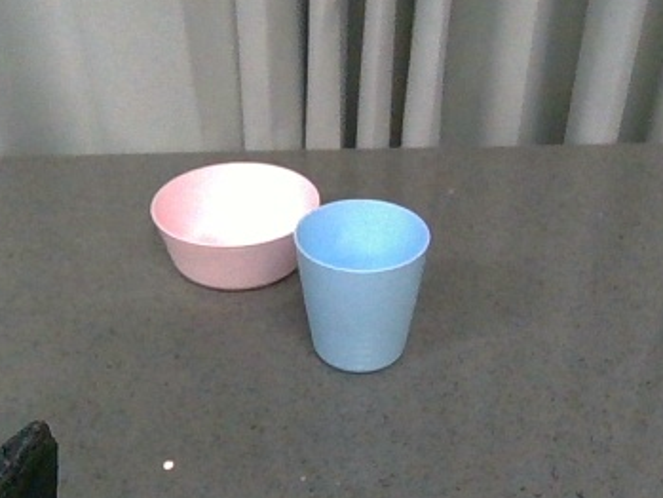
- the point at (126,35) camera depth: 0.66 meters
- distance between the point at (63,363) and the point at (126,35): 0.33 meters
- viewer distance to the point at (472,242): 0.58 meters
- distance the point at (472,242) to the point at (483,331): 0.11 meters
- estimated depth of the point at (170,52): 0.67 meters
- range to the point at (483,331): 0.49 meters
- the point at (316,280) camera distance: 0.42 meters
